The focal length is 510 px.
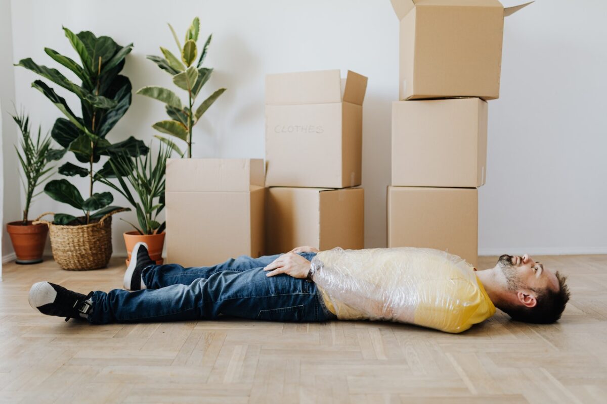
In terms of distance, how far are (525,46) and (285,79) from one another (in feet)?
4.84

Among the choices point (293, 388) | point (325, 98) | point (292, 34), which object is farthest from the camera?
point (292, 34)

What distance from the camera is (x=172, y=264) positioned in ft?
6.49

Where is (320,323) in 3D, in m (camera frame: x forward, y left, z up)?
(1.75, -0.06, -0.42)

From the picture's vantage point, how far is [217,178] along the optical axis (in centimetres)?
236

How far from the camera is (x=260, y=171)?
254 cm

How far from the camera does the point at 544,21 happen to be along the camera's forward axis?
2.93 m

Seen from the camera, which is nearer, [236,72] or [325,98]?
[325,98]

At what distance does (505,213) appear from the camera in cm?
304

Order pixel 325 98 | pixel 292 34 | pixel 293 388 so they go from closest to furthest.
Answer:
pixel 293 388
pixel 325 98
pixel 292 34

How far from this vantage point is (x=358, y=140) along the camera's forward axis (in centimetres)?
277

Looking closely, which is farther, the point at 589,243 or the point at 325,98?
the point at 589,243

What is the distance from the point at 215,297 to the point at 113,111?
5.42 feet

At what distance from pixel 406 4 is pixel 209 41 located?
1098 mm

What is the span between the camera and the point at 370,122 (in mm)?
3018

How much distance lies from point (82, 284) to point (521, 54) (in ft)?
8.83

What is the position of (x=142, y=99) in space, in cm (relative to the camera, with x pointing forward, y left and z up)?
(306, 97, 62)

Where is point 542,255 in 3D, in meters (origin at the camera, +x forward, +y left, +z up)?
(3.03, -1.43, -0.32)

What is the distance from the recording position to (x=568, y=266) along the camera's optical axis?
2.69 meters

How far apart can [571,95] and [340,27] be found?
1.41m

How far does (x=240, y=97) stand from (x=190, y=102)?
365 millimetres

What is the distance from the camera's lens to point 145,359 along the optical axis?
142 centimetres

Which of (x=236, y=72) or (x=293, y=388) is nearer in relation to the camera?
(x=293, y=388)
